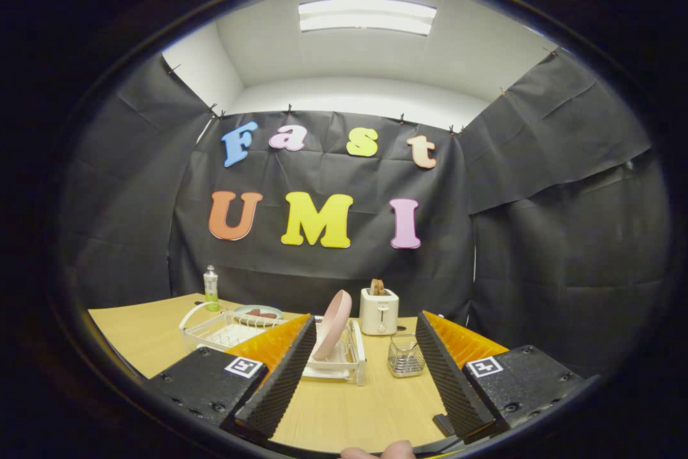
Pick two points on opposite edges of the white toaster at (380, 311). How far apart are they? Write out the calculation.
Real span ≈ 13.0 cm
Edges: (359, 311), (398, 312)
Span in the image = √((398 − 359)² + (312 − 311)²) = 39 px
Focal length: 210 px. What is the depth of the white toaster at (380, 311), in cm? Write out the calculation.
Depth = focal length × real span ÷ span in the image = 210 × 13.0 ÷ 39 = 70.0 cm
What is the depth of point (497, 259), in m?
0.889
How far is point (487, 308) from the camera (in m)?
0.893
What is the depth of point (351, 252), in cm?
101.4
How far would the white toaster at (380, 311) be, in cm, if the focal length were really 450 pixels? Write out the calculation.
Depth = focal length × real span ÷ span in the image = 450 × 13.0 ÷ 39 = 150.0 cm
